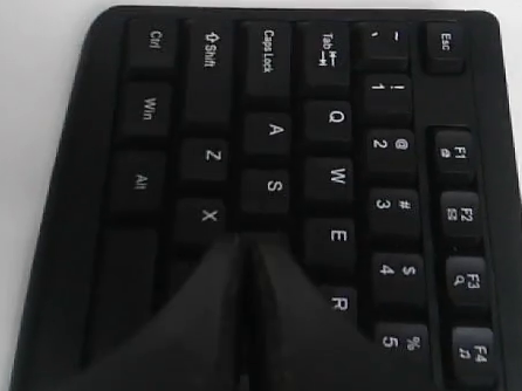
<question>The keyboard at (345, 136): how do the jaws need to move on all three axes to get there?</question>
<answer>right by 0.032 meters, up by 0.014 meters and forward by 0.065 meters</answer>
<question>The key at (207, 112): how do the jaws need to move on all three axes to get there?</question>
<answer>left by 0.011 meters, up by 0.019 meters and forward by 0.072 meters</answer>
